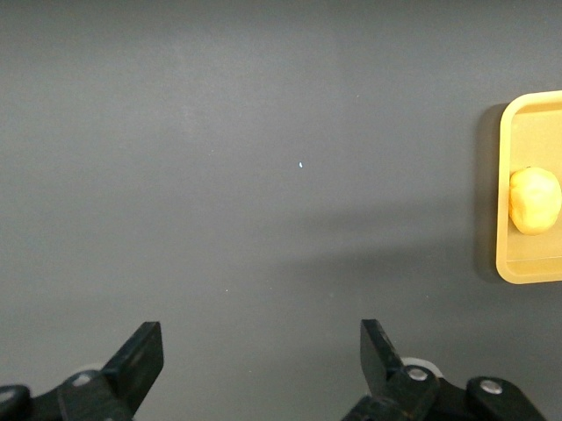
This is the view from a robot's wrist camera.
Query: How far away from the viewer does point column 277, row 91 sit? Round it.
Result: Looks like 47 cm.
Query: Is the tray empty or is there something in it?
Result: It has one rounded yellow item in it.
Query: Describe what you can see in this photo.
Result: A mostly bare grey surface fills the view, with a tray holding a rounded yellow lump, possibly a potato, partly cut off at the right edge. Two black mechanical parts with silver screws reach in from the bottom of the frame.
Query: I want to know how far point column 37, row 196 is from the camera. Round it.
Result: Approximately 49 cm.
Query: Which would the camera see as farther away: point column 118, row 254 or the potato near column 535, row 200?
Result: Point column 118, row 254 sits farther back.
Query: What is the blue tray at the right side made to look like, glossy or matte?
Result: The tray is yellow, not blue.
